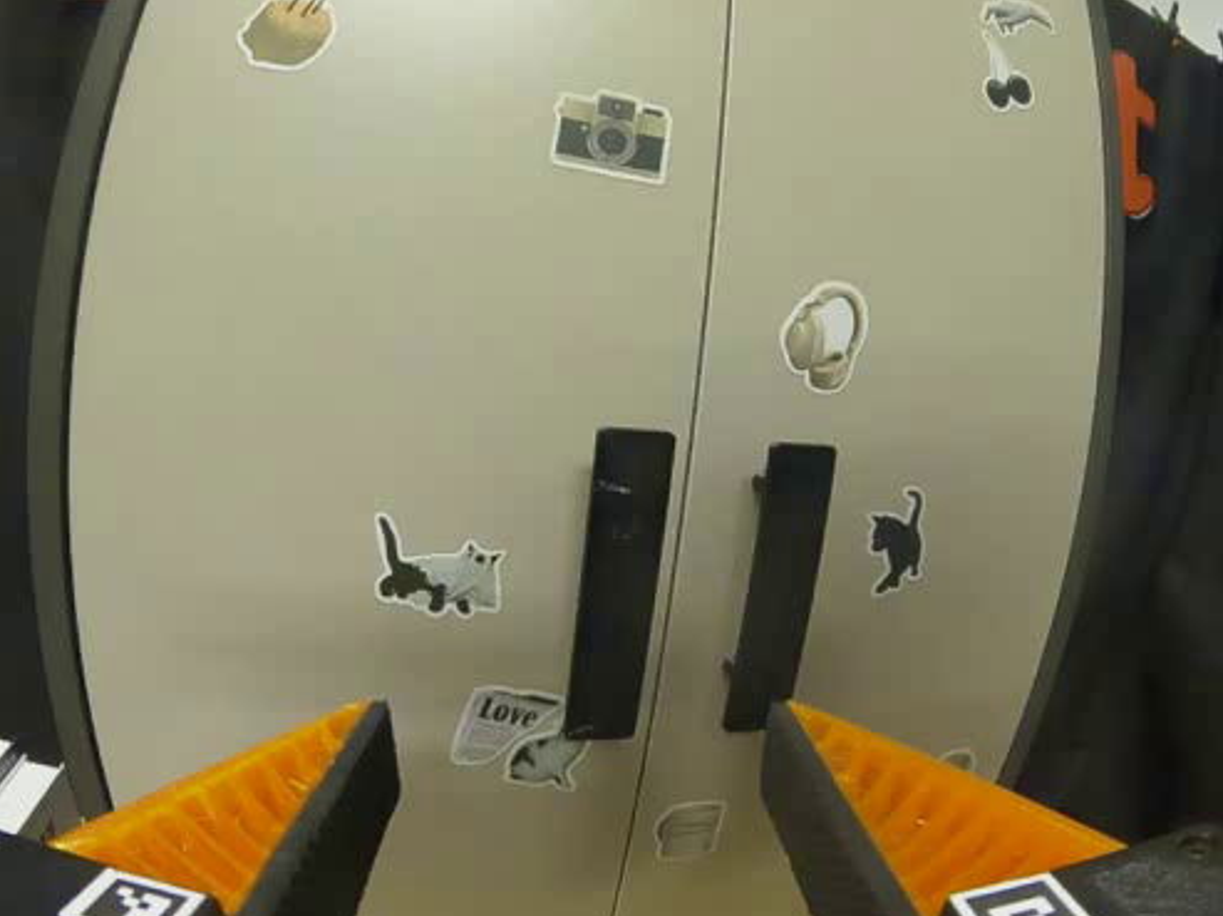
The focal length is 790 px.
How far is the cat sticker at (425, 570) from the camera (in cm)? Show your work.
Physical size ≈ 4.5 cm
Opposite edges: (382, 557), (499, 592)
Size in pixels = √((499 - 382)² + (592 - 557)²) = 122 px
Distance from the camera = focal length × physical size / size in pixels = 790 × 4.5 / 122 = 29.1 cm
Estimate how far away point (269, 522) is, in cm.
26.6
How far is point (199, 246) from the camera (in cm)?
25.7
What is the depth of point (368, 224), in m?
0.270
